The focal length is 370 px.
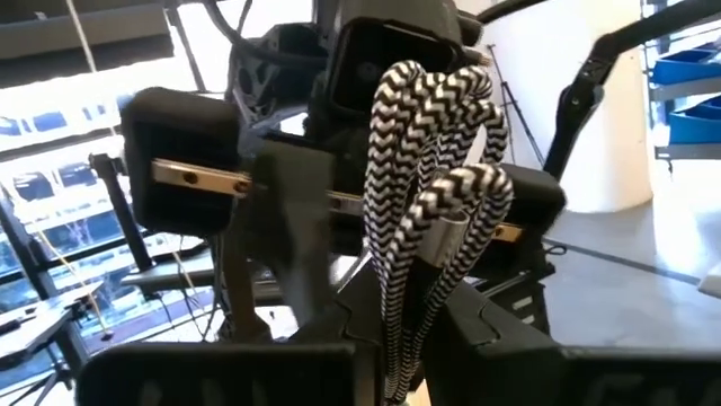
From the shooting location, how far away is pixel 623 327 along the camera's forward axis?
185.9cm

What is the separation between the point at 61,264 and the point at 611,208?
469.9 cm

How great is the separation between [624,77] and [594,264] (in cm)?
149.4

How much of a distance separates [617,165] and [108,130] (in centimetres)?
418.9

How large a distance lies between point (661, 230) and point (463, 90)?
3.42 meters

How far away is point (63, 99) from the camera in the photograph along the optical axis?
108.31 inches

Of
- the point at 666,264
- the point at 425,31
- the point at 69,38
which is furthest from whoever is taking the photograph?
the point at 69,38

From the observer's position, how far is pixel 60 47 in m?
2.64

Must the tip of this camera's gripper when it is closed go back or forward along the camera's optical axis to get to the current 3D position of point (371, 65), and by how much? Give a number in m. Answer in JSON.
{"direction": "forward", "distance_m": 0.044}

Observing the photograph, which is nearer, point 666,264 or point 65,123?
point 666,264

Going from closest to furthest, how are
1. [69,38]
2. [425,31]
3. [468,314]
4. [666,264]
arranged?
[468,314] < [425,31] < [666,264] < [69,38]

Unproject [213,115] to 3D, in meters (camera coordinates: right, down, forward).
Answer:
(-0.061, -0.037, 0.147)

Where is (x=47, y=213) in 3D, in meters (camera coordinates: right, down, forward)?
(-2.527, 0.058, 2.885)

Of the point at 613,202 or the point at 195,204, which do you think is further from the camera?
the point at 613,202

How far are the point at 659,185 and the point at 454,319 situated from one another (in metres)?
4.27

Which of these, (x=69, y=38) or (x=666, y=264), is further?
(x=69, y=38)

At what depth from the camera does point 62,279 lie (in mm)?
2978

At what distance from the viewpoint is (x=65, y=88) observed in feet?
8.99

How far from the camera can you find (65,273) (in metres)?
2.98

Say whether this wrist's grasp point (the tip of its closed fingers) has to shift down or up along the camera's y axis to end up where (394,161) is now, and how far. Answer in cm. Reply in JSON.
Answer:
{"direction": "up", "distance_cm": 2.8}

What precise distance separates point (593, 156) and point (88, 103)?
410.7cm

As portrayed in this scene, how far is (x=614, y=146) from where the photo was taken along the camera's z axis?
2960mm

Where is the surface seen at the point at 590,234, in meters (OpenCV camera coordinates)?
(1.843, 0.223, 2.936)

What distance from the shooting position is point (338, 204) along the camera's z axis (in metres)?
0.15

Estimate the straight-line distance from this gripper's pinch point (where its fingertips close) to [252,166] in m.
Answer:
0.09

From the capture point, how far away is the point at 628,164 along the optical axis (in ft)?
9.83

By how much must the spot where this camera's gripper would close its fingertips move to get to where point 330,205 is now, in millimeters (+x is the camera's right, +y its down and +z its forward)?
(-24, -19, 44)
